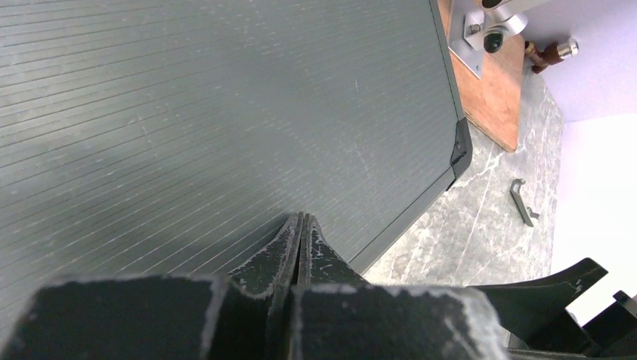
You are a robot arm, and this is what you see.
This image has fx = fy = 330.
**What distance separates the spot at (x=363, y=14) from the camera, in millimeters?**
194 millimeters from the camera.

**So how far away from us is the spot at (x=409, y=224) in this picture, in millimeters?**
It's about 227 millimeters away.

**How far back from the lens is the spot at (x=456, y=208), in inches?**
I'd say 18.0 inches.

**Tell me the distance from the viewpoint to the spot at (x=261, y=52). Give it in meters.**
Looks like 0.147 meters.

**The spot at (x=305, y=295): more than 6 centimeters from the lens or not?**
no

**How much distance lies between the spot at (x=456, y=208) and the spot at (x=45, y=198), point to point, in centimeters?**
About 45.6 centimeters apart.

